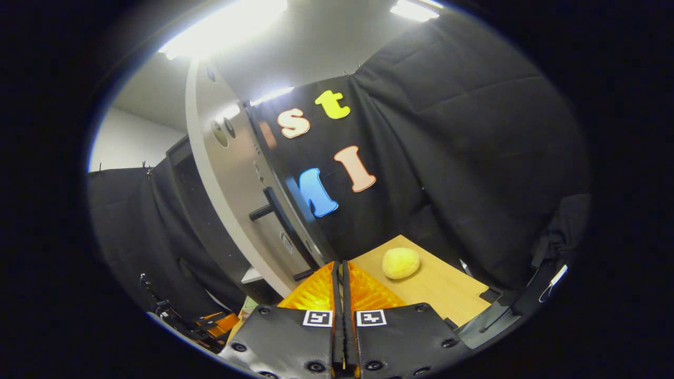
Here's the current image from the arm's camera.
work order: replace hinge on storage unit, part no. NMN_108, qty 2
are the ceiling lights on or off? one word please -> on
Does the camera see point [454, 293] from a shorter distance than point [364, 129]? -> Yes
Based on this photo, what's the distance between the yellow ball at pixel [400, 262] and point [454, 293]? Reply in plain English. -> Taking depth into account, the yellow ball at pixel [400, 262] and point [454, 293] are 28.5 cm apart.
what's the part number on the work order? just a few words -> part no. NMN_108
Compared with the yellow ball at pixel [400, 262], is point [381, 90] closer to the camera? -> No
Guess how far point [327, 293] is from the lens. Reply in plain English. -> The photo places point [327, 293] at a depth of 8.6 cm.
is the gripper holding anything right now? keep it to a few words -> no, nothing
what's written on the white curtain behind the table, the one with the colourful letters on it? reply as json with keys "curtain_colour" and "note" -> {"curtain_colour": "black", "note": "the curtain with the colourful letters is black, not white"}
